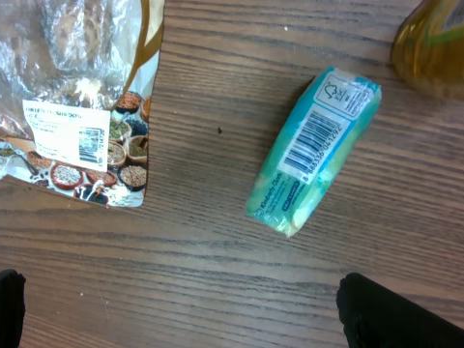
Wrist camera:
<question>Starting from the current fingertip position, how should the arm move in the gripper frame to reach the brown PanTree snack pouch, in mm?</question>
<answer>89 millimetres left, 27 millimetres up, 110 millimetres forward.</answer>
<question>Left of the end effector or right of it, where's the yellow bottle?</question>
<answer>Right.</answer>
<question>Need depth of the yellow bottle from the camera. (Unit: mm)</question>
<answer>110 millimetres.</answer>
